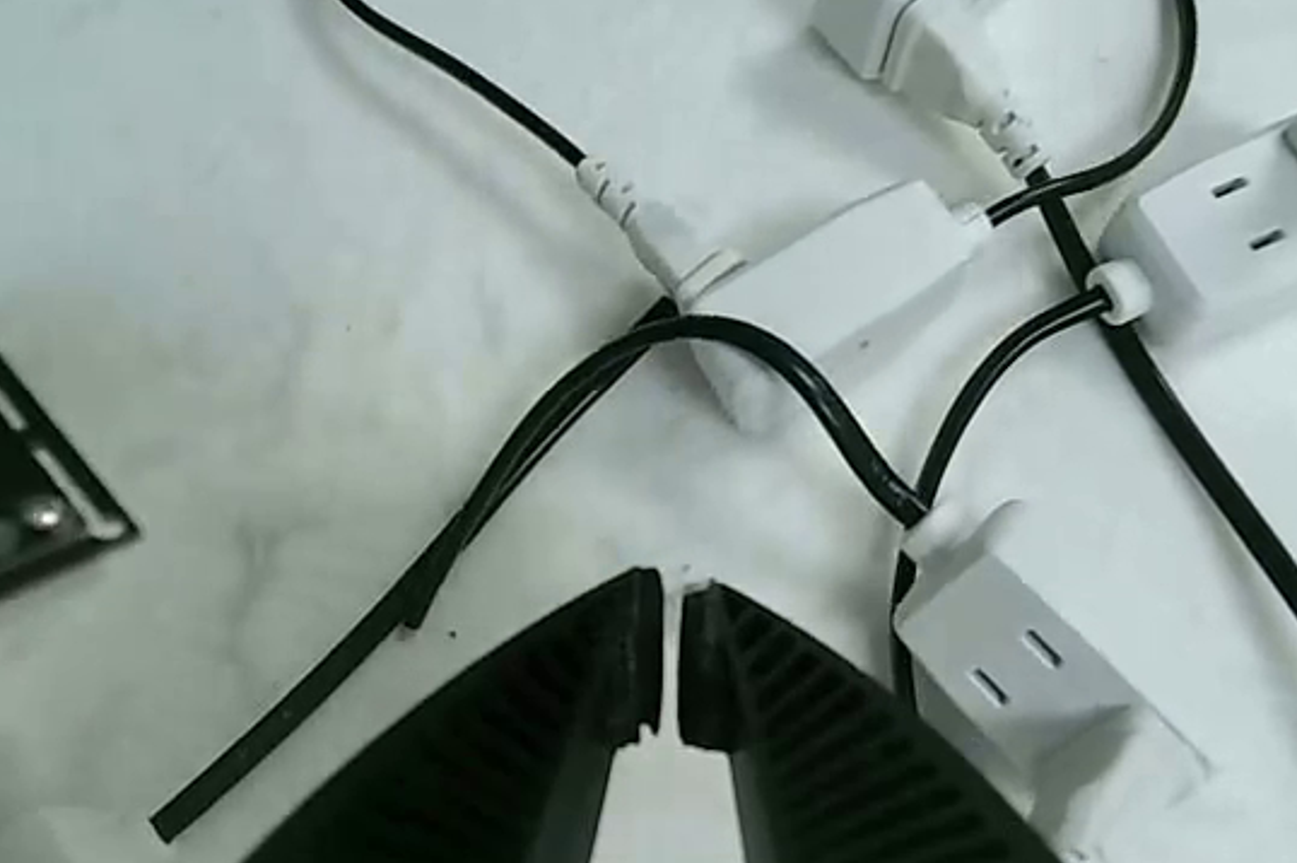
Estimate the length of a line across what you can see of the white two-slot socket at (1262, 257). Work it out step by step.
Actual span: about 3.2 cm
Edges: (1213, 158), (1290, 313)
Apparent span = sqrt((1290 - 1213)^2 + (313 - 158)^2) = 173 px
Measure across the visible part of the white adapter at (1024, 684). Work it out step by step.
Actual span: about 5.3 cm
Edges: (915, 531), (1124, 823)
Apparent span = sqrt((1124 - 915)^2 + (823 - 531)^2) = 359 px
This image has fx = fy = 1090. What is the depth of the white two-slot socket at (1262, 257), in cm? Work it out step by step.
Depth = focal length * actual span / apparent span = 1090 * 3.2 / 173 = 20.2 cm
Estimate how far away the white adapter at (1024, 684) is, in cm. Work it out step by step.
Depth = focal length * actual span / apparent span = 1090 * 5.3 / 359 = 16.1 cm
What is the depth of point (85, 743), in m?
0.201
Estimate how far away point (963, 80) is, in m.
0.212
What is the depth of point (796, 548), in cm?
20.5
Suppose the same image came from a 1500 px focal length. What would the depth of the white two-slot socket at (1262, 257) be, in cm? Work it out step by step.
Depth = focal length * actual span / apparent span = 1500 * 3.2 / 173 = 27.7 cm
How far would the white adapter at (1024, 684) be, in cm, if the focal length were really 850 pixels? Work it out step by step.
Depth = focal length * actual span / apparent span = 850 * 5.3 / 359 = 12.5 cm
